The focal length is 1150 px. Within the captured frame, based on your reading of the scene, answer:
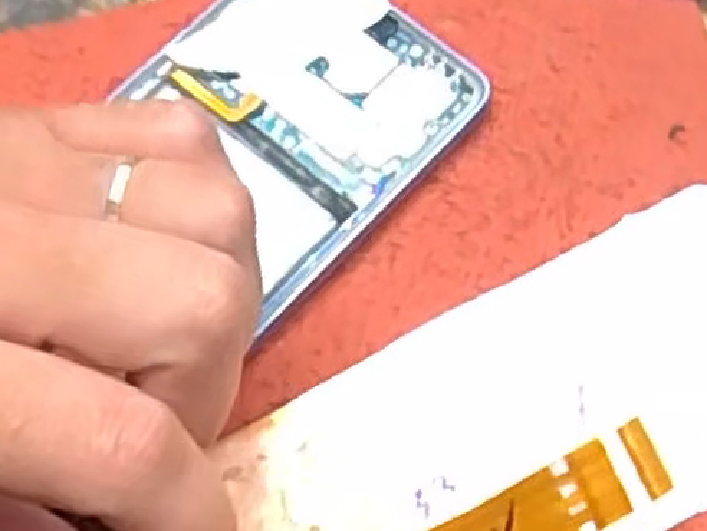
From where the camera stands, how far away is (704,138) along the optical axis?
11.38 inches

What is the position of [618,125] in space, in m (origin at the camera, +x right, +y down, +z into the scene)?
(0.068, -0.036, 0.292)

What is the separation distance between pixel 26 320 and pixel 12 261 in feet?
0.033

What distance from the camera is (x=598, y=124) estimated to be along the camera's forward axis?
29.4 centimetres

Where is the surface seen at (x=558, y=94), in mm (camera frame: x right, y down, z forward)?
(54, -45, 299)

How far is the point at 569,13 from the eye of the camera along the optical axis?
0.306 m

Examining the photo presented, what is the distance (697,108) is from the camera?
0.293 metres

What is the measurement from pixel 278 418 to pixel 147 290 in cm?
8.6

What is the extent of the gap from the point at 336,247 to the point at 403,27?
0.211 ft

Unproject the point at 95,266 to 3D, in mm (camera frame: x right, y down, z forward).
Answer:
(-42, 0, 192)

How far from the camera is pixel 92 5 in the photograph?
322 millimetres

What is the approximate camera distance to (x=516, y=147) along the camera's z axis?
11.57 inches

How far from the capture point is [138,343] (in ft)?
0.622

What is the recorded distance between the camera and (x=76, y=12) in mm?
321

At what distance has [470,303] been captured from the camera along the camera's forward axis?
278 mm

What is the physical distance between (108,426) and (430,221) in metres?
0.124
